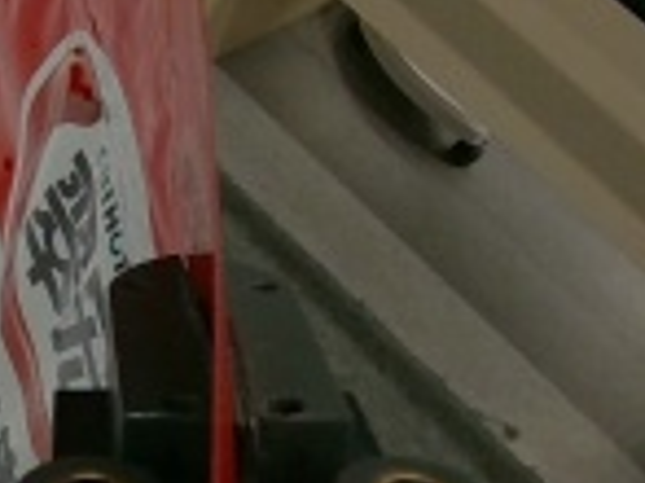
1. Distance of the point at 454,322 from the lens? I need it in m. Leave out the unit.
1.65
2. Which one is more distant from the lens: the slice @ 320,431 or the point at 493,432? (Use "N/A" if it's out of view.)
N/A
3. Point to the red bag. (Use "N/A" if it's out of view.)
50,212
